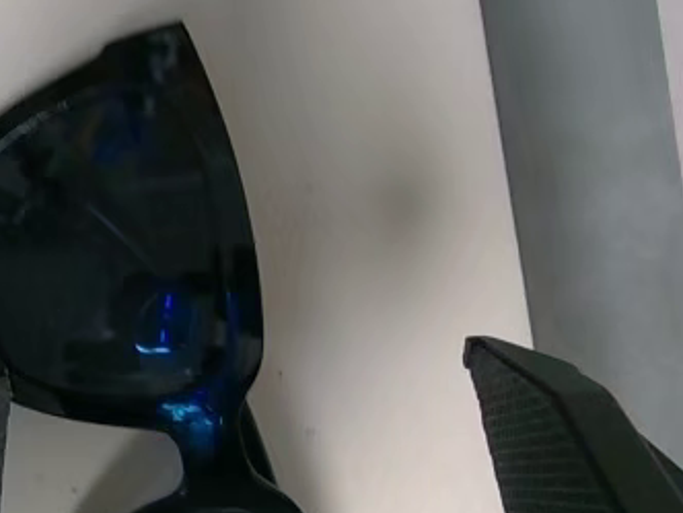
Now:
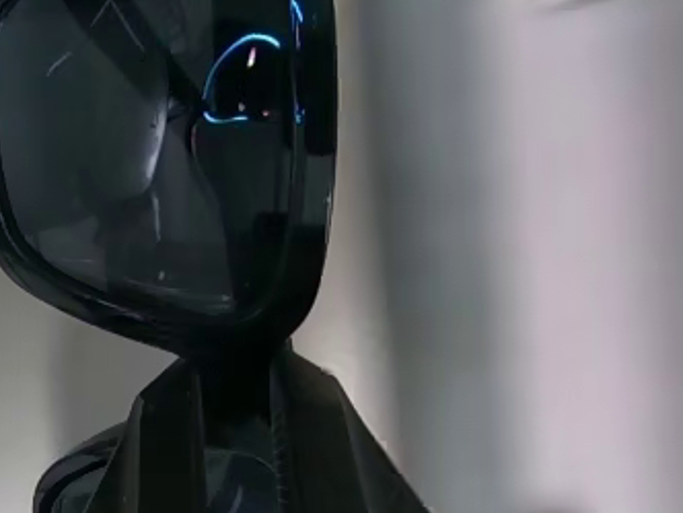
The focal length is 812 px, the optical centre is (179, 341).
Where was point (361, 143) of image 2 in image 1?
[508, 120]
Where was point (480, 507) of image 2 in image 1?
out of view
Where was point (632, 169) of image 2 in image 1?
out of view
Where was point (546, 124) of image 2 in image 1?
out of view
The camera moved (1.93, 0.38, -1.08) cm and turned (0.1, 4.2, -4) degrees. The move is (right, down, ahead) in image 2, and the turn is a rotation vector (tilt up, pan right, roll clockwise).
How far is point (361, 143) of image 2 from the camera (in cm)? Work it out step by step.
Match in image 1: (508, 120)
Lens distortion: small
Corrected for the turn = (508, 120) rotated by (-0.1, -4.2, 4) degrees = (454, 148)
Parallax in x = 454 - 361 = 93 px
Pixels from centre = 454 - 179 = 275 px
Depth = (focal length * move right - pixels from centre * move ahead) / parallax = (812 * 1.93 - 275 * (-1.08)) / 93 = (1567.16 - (-297)) / 93 = 1864.16 / 93 = 20.0 cm
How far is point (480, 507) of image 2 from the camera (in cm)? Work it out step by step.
Match in image 1: out of view, so can't triangulate
Depth ~ 21.1 cm
